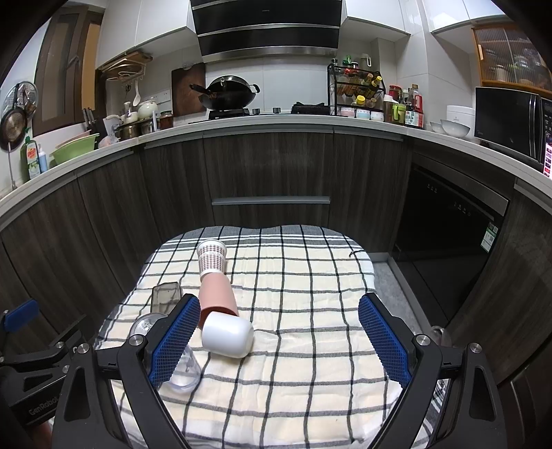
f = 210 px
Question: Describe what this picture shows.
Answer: Several cups lie on a checked cloth between two gripper fingers, with dark cabinets and a counter holding a wok, bottles and a microwave behind.

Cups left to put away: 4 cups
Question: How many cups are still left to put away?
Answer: 4 cups

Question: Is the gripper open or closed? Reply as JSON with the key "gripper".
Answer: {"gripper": "open"}

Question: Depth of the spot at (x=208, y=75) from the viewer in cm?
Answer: 112.8 cm

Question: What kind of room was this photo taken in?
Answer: A kitchen

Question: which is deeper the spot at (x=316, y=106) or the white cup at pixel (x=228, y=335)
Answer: the spot at (x=316, y=106)

